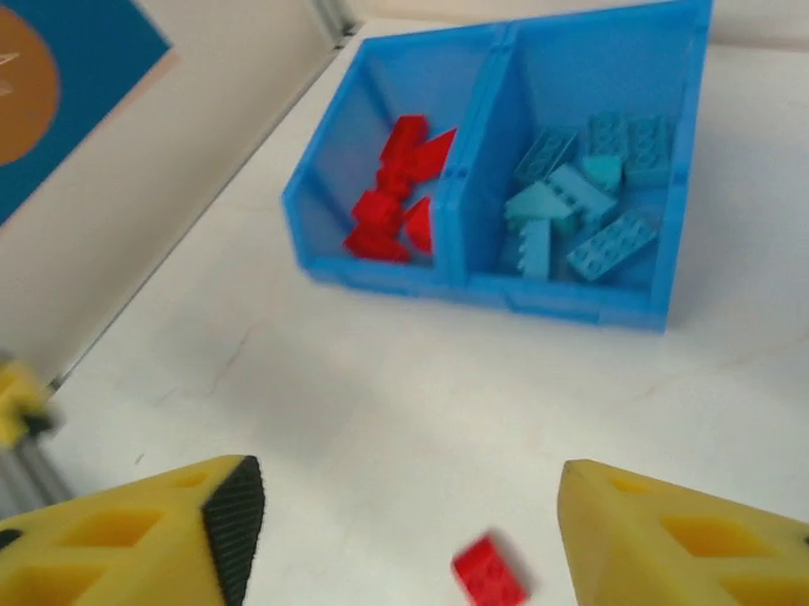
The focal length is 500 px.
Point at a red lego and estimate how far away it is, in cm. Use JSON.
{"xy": [482, 568], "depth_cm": 32.2}
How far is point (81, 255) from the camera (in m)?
0.62
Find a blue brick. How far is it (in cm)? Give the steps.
Position in the image: (630, 234)
Edge pixels: (576, 271), (646, 222)
Span in pixels = √((646 − 576)² + (271 − 222)²) = 85 px
Actual span ≈ 7.0 cm
Depth = focal length × actual span ÷ span in pixels = 500 × 7.0 ÷ 85 = 41.2 cm
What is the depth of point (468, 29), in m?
0.44
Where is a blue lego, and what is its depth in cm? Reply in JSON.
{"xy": [554, 148], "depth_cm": 46.5}
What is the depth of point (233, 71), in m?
0.69
